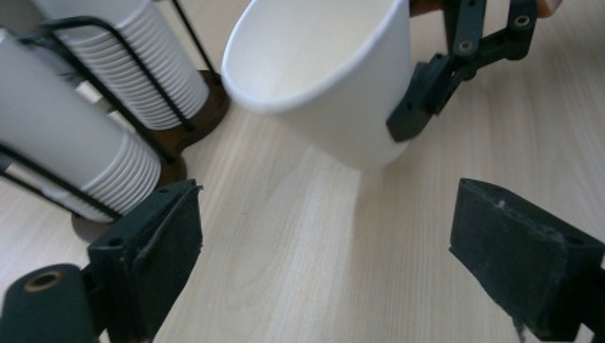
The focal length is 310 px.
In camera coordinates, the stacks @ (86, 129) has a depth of 207 mm.
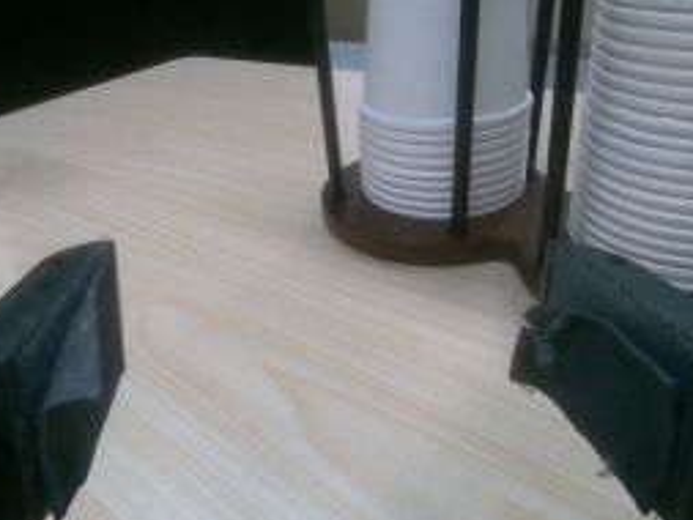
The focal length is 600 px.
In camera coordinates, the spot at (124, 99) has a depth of 519 mm.
